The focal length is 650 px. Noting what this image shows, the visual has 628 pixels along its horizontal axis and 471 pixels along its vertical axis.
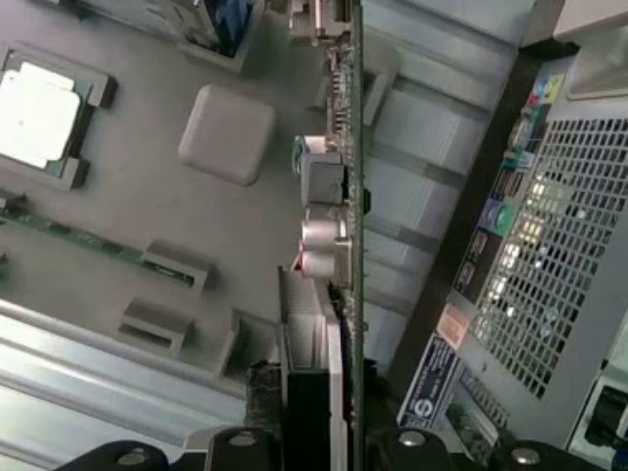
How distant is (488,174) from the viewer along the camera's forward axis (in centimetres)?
35.8

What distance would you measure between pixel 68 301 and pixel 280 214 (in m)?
0.13

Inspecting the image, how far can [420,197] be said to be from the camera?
37.5 cm

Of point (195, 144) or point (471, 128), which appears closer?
point (195, 144)

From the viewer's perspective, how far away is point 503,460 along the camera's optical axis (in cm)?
10.4

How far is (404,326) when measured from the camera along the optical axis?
385 millimetres

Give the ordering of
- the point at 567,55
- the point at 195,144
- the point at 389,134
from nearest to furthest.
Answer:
the point at 195,144, the point at 567,55, the point at 389,134

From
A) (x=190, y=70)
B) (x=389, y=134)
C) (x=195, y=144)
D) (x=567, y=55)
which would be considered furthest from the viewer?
(x=389, y=134)

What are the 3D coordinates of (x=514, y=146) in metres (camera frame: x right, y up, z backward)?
(0.106, 0.047, -0.345)

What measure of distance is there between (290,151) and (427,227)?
0.09m

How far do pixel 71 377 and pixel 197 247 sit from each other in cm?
10.7

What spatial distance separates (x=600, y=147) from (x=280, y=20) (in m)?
0.18

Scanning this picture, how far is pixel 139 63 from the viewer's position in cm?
34.3

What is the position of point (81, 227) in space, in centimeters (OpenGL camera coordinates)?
(-12.9, 0.5, -35.6)

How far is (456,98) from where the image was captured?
0.37m

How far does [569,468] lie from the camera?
102 mm

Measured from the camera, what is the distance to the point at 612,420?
22.0cm

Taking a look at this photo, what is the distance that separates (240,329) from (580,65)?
219 millimetres

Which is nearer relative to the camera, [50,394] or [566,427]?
[566,427]

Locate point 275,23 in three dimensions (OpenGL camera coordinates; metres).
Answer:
(-0.021, 0.116, -0.349)

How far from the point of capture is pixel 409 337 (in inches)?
14.60

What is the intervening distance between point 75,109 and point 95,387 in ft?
0.53

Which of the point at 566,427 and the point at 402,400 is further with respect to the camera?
the point at 402,400
